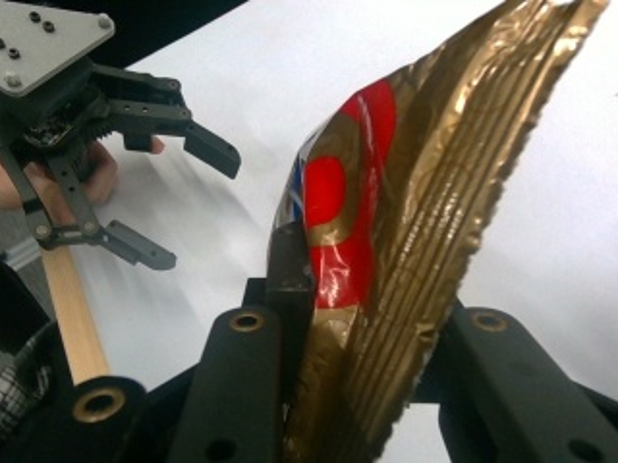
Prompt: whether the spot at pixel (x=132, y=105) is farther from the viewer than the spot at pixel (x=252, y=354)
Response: Yes

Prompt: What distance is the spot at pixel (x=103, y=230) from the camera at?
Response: ~8.9 inches

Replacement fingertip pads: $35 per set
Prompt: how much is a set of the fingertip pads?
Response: A set costs $35.

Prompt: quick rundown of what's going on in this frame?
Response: A shiny packet is held up close to the camera between dark gripper fingers, over a white surface. A second dark gripper with open fingers is at the upper left, with part of a person's hand behind it.

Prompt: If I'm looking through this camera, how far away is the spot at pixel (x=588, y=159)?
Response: ~10.3 inches

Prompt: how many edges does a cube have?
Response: A cube has 12 edges.

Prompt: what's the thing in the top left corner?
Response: It's a robotic gripper with dark, jointed fingers and a light metal plate on top.

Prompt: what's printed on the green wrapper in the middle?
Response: The wrapper is gold rather than green, and it has red markings with a bit of blue.

